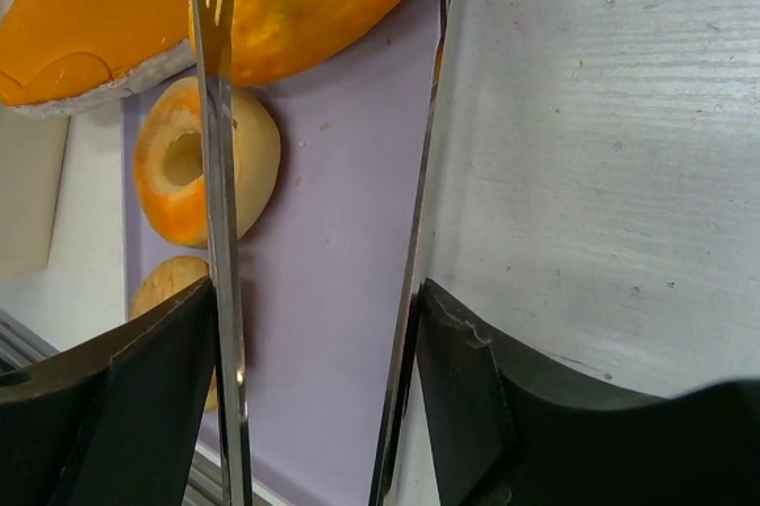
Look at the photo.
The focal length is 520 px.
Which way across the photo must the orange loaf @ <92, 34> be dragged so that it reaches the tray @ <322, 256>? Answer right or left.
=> right
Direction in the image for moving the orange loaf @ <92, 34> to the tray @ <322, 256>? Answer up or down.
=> down
